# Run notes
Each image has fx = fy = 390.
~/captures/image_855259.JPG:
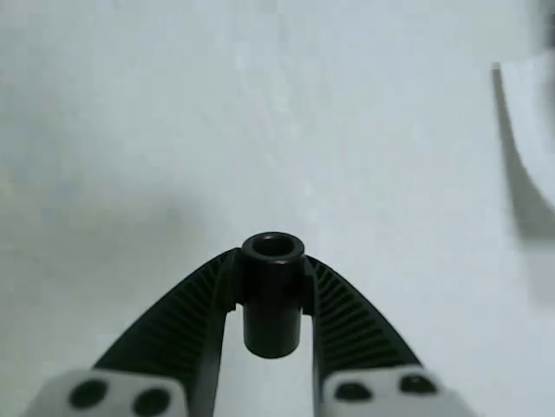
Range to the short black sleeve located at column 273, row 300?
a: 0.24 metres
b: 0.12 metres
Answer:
b
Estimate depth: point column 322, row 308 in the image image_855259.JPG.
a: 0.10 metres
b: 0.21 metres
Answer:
a
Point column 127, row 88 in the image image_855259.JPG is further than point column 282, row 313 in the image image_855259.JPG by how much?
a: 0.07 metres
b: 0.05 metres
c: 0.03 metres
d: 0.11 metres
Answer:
a
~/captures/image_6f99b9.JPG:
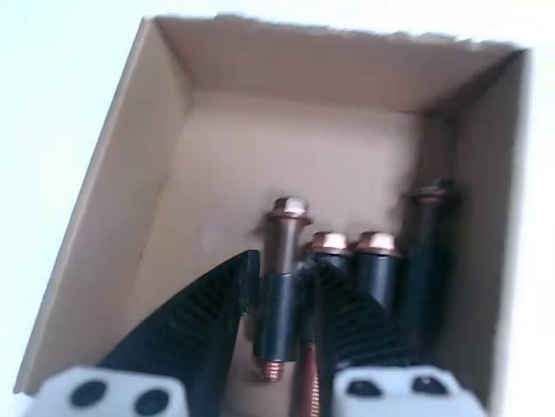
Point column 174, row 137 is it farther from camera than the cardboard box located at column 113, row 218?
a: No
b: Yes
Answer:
b
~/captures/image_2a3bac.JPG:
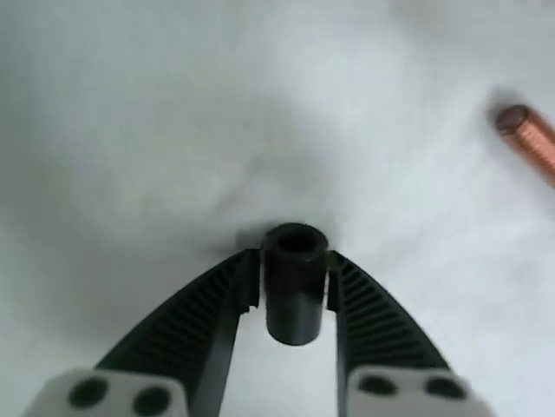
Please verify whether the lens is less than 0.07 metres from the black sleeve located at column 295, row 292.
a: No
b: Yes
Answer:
a
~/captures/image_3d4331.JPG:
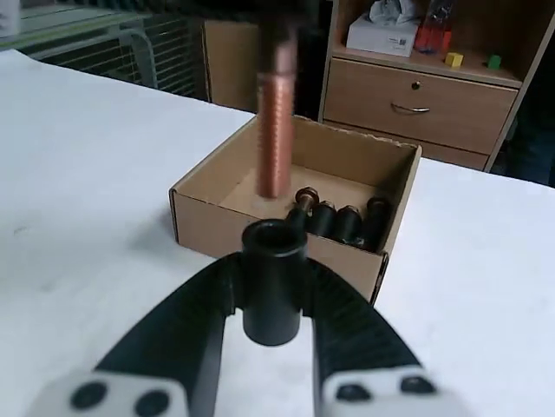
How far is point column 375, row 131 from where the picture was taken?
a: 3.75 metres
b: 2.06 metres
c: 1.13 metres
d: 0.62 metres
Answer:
c
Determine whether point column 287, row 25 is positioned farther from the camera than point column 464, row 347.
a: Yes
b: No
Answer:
b
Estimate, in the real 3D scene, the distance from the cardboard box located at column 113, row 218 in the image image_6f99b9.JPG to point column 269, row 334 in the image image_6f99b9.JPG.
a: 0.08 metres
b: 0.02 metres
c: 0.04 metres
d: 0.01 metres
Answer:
a
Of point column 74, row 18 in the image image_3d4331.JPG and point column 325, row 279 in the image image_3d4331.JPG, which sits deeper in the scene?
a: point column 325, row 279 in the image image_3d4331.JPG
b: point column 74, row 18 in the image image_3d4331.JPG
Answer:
b
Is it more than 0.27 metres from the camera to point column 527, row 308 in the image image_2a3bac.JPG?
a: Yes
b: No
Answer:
b
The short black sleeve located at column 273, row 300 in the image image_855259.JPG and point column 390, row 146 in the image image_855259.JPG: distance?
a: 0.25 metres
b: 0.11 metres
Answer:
b
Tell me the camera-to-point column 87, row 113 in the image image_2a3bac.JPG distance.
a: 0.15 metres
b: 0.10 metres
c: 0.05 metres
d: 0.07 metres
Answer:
b
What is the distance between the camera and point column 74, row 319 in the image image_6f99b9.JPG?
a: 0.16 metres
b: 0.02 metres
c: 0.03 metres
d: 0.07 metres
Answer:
a
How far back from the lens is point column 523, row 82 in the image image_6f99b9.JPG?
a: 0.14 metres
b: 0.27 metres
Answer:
a
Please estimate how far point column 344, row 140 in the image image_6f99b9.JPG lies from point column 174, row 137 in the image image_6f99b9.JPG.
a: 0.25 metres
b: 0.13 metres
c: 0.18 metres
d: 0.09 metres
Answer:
d
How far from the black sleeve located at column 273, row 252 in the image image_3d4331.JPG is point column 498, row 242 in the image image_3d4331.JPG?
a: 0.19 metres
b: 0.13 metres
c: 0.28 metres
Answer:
c
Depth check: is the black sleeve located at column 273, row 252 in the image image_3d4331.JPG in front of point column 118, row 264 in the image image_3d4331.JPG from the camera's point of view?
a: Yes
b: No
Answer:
a
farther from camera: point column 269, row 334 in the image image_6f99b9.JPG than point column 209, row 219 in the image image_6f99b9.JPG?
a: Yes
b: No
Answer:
b
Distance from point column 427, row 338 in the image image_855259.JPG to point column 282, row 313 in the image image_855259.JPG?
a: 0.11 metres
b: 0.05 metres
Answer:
a
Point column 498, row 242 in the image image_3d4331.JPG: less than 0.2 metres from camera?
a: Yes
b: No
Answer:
b
